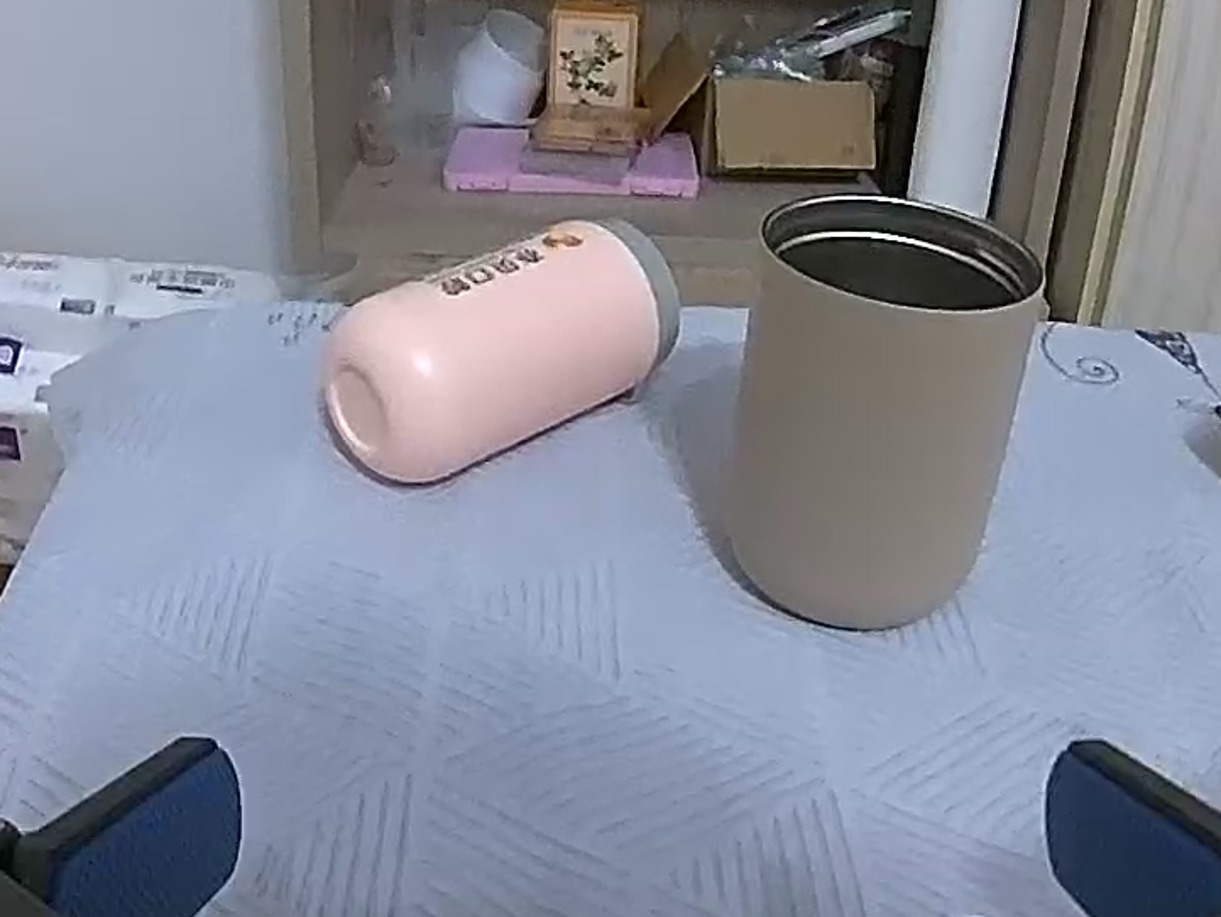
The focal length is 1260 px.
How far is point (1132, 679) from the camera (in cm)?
33.0
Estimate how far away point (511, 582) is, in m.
0.350
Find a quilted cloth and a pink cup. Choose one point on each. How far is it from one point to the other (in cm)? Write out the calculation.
Quilted cloth: pixel (548, 699), depth ~ 31.1 cm
Pink cup: pixel (498, 347), depth ~ 37.4 cm
Gap across the image ~ 9.5 cm
Depth gap = 37.4 - 31.1 = 6.3 cm
Total distance = sqrt(gap across the image**2 + depth gap**2) = sqrt(9.5**2 + 6.3**2) = 11.4 cm
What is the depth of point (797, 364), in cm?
30.6
